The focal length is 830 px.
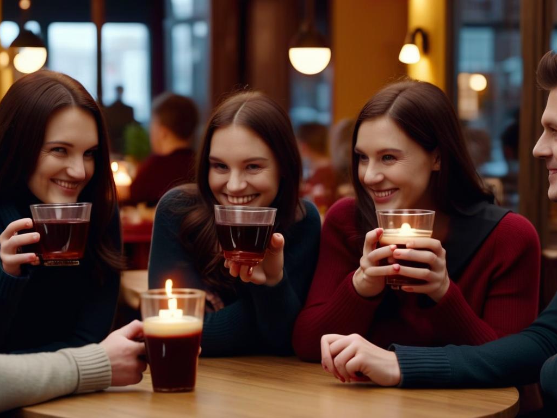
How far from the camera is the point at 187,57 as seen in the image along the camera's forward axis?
1410 cm

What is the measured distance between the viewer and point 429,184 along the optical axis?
2389mm

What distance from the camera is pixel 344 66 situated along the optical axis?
32.4ft

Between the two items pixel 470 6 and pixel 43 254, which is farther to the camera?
pixel 470 6

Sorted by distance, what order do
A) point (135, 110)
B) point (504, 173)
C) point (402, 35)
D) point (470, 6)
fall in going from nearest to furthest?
point (504, 173)
point (470, 6)
point (402, 35)
point (135, 110)

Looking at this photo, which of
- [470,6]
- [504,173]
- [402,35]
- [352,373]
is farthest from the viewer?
[402,35]

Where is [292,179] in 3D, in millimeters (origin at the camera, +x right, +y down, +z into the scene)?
(40, -87, 2427)

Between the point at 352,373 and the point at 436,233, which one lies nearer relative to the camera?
the point at 352,373

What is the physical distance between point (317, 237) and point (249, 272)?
44cm

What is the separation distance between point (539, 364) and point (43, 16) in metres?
13.6

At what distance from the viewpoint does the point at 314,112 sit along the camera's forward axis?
12.8 m

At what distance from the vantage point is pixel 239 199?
7.62 ft

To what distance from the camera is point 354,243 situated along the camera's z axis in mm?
2317

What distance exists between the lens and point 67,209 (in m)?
1.96

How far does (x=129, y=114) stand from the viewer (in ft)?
38.8

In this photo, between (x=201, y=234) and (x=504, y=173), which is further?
(x=504, y=173)

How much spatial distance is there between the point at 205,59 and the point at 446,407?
11511mm

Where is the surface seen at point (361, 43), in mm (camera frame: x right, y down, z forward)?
(983, -1958, 9865)

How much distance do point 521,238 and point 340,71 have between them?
25.8 feet

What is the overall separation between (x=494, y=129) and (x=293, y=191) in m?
5.38

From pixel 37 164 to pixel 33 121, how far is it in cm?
11

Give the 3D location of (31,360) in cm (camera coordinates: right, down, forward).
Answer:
(-51, 31, 171)

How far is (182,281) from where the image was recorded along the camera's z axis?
236cm
